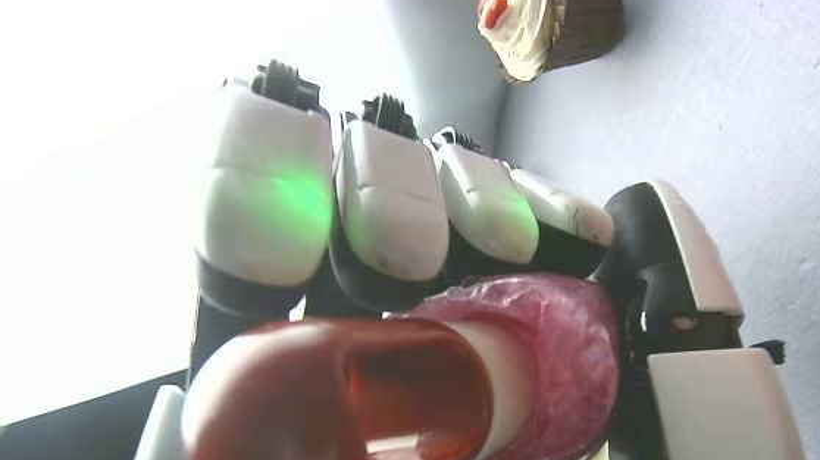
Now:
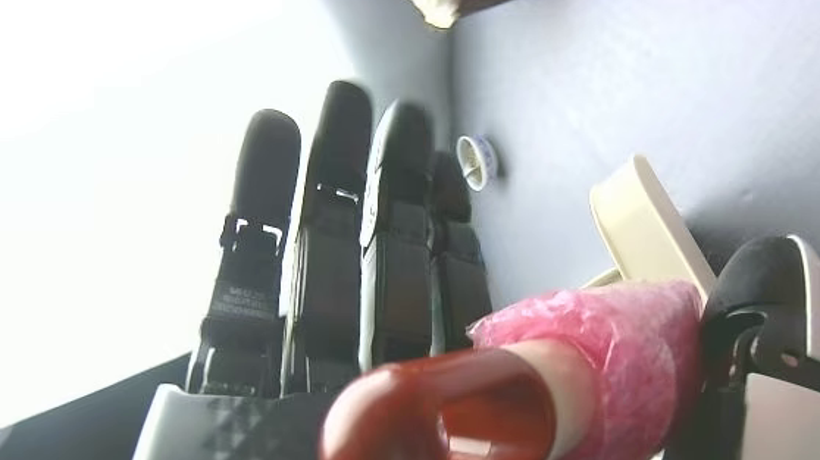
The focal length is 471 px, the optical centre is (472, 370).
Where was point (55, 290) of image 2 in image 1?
[81, 287]
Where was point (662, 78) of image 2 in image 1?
[731, 150]
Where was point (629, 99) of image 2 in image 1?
[694, 164]
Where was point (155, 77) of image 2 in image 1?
[217, 89]
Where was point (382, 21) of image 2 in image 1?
[444, 61]
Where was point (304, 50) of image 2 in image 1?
[365, 80]
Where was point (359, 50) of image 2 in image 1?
[417, 86]
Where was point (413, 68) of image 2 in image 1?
[465, 108]
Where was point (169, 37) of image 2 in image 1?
[238, 53]
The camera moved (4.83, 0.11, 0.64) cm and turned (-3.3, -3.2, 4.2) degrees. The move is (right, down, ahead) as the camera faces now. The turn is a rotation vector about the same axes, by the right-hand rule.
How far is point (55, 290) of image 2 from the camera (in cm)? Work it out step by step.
In image 1: (81, 287)
Lens distortion: too large to triangulate
Depth: about 38.9 cm
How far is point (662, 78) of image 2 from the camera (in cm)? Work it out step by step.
In image 1: (731, 150)
Lens distortion: too large to triangulate
Depth: about 21.6 cm
